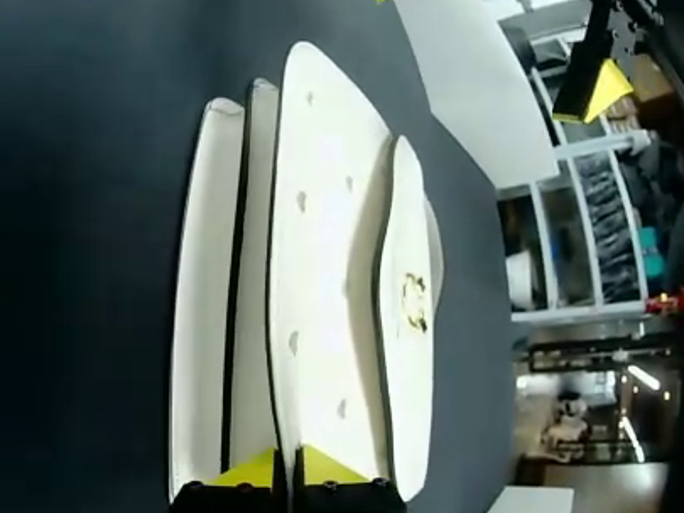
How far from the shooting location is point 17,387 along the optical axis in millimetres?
75

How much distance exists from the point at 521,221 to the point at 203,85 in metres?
3.102

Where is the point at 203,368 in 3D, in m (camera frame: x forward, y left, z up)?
(0.131, 0.055, -0.045)

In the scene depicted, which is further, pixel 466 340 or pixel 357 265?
pixel 466 340

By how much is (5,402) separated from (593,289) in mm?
2738

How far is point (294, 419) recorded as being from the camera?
0.101 metres

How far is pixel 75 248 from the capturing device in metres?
0.103

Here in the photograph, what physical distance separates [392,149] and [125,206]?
0.430 feet

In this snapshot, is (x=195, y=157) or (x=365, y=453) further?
(x=195, y=157)

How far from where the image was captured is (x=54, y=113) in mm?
102

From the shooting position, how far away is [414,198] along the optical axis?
0.619 feet

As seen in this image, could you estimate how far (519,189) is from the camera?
2.868 metres

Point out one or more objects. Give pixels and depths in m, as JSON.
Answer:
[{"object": "bag", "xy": [318, 284], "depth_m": 0.121}]

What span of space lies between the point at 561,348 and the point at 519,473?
1.874 metres

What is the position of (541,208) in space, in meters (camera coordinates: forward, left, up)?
(2.436, -1.530, 0.417)

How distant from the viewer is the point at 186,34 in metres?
0.163

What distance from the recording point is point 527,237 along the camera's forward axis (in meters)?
2.700

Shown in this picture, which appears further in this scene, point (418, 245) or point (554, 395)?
point (554, 395)
